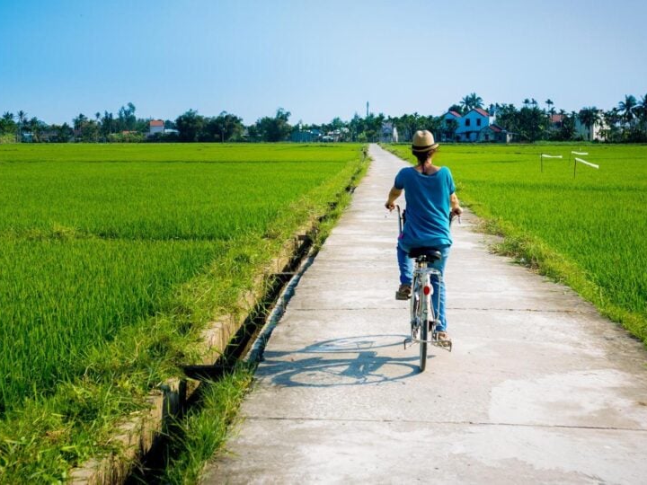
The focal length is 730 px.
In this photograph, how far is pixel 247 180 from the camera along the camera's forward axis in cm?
2103

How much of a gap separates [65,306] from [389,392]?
255 cm

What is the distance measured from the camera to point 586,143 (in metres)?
77.9

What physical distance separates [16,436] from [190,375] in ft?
4.41

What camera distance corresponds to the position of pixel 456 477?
2595 mm

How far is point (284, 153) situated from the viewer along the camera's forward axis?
51015 millimetres

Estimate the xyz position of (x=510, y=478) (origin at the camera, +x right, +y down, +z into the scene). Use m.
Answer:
(0.67, 0.84, 2.60)

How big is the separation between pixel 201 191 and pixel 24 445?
14.0 metres

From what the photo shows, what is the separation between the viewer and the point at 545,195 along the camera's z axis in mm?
15890

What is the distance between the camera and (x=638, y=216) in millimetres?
11500

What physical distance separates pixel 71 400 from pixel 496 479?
5.82 ft

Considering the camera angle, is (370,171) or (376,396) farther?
(370,171)

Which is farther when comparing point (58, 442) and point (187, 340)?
point (187, 340)

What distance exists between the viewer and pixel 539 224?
1038cm

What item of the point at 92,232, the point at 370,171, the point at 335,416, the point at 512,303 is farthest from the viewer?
the point at 370,171

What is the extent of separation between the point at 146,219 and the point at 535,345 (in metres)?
7.56

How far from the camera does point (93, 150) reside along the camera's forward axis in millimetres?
59385

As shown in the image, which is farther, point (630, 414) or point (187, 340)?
point (187, 340)

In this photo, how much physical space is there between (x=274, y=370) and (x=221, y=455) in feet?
3.54

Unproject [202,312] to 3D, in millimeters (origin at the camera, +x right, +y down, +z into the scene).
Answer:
(-791, 456, 4761)

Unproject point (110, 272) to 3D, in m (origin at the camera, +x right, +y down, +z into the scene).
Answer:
(-1.87, 0.26, 6.39)

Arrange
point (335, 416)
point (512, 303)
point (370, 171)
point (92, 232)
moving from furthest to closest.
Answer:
point (370, 171) > point (92, 232) > point (512, 303) > point (335, 416)

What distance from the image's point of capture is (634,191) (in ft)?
56.0
